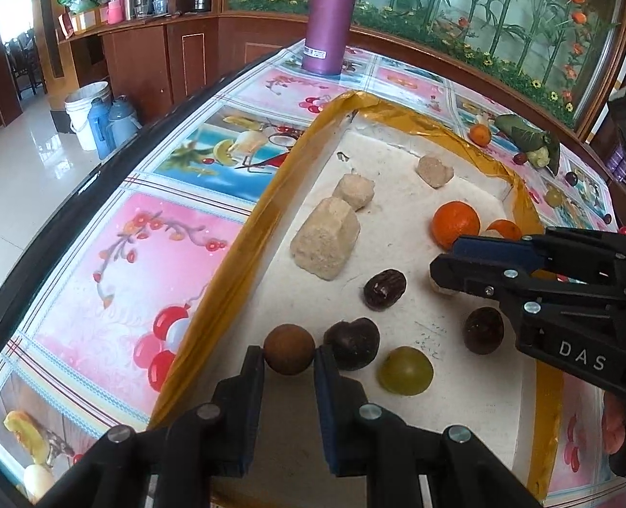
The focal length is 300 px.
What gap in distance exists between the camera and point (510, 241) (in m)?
0.142

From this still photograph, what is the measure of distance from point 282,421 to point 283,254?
3.58 inches

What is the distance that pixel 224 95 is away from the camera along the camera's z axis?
0.927 ft

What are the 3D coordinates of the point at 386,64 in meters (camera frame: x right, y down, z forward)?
(0.143, -0.351, 0.458)

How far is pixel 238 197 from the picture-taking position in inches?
7.76

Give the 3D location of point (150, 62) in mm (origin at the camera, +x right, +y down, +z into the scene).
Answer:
(-728, -925, 1024)

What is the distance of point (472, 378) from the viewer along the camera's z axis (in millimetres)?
143

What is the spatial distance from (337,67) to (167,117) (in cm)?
27.7

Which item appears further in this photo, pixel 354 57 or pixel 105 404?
pixel 354 57

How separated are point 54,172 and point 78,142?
0.326 metres

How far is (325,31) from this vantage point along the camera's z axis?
340mm

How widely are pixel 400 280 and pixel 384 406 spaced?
0.067 meters

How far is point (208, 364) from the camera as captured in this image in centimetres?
10.9

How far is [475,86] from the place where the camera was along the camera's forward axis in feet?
3.195

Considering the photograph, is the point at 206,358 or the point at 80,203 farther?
the point at 80,203

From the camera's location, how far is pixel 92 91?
1.169 meters

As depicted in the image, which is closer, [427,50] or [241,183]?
[241,183]
